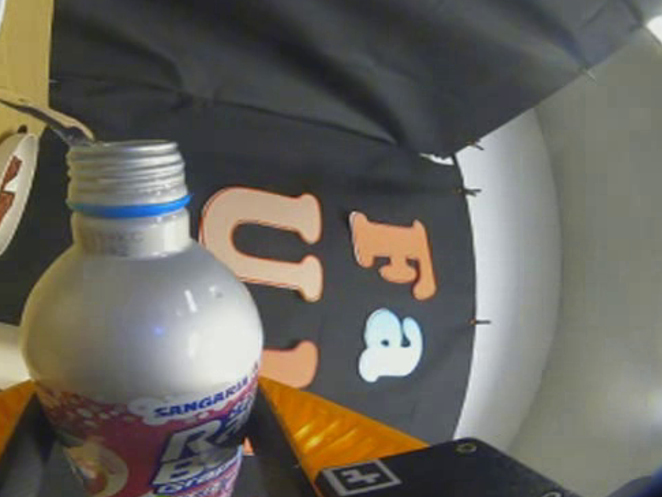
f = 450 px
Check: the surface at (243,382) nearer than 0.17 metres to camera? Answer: yep
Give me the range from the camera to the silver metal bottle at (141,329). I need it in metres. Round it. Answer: The depth is 0.09 metres.
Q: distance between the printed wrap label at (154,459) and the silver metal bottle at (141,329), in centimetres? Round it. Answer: Close to 5 centimetres.
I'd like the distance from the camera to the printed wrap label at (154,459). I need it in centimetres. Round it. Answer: Depth: 10 centimetres.
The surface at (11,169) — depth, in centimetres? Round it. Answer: Approximately 45 centimetres.
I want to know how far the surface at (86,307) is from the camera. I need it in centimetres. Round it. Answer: About 9 centimetres from the camera.
